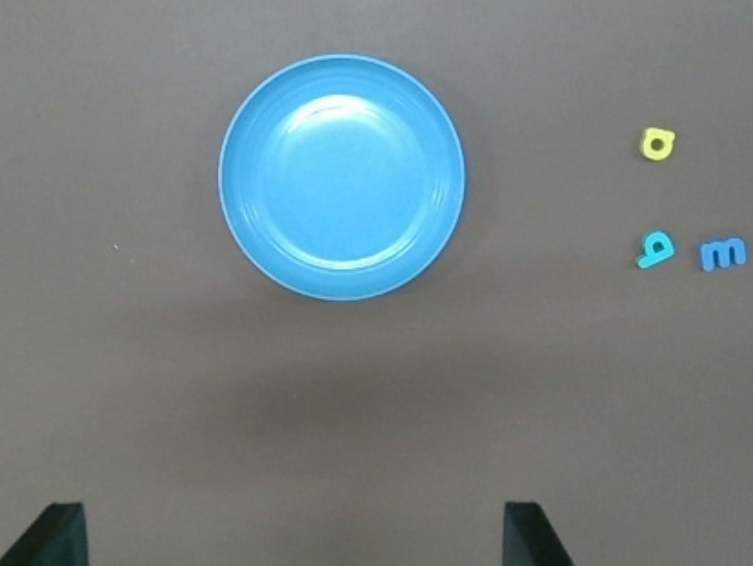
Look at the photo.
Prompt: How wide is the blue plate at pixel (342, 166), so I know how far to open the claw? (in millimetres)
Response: 198 millimetres

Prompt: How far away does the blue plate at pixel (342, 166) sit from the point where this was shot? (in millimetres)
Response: 582 millimetres

